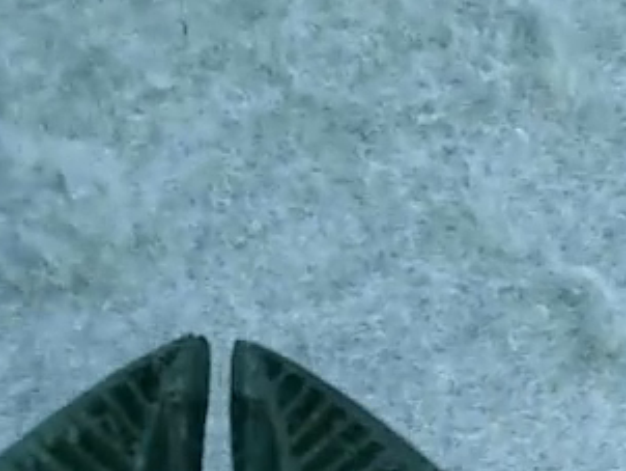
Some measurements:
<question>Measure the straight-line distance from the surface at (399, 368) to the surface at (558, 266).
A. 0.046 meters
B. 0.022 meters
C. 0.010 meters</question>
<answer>A.</answer>
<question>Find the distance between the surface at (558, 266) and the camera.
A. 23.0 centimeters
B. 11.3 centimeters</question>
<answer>A.</answer>
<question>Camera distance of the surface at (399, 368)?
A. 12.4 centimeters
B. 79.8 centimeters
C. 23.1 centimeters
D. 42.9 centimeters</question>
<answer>C.</answer>
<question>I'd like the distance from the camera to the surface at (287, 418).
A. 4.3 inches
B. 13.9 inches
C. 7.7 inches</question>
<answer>A.</answer>
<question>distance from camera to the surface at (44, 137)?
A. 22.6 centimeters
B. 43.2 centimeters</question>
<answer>A.</answer>
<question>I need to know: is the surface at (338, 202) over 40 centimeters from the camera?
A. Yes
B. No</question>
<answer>B.</answer>
